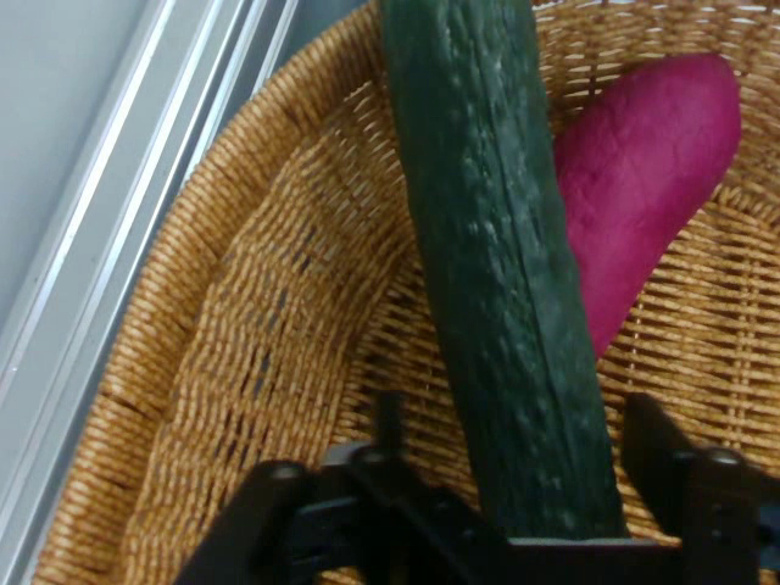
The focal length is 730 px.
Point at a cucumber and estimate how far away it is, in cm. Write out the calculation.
Location: (461, 57)
Opposite edges: (426, 281), (572, 255)
Apparent span = sqrt((572 - 426)^2 + (281 - 255)^2) = 148 px
True span ≈ 3.7 cm
Depth = focal length * true span / apparent span = 730 * 3.7 / 148 = 18.2 cm
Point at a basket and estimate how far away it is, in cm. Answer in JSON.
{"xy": [277, 311], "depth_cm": 24.1}
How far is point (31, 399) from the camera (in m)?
0.360
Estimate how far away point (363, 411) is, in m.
0.250
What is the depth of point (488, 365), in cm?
17.9
